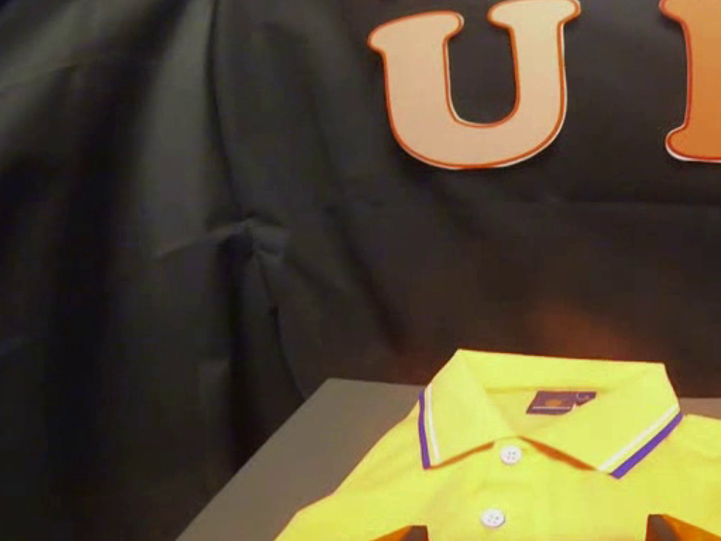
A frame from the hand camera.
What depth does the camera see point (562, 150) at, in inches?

About 22.6 inches.

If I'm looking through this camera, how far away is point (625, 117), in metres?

About 0.517 metres.

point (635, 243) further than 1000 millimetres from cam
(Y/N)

N.

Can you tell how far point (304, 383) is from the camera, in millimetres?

About 858 millimetres.

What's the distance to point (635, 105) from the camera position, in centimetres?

About 50.5 centimetres.

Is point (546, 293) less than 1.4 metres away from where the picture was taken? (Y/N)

Y.

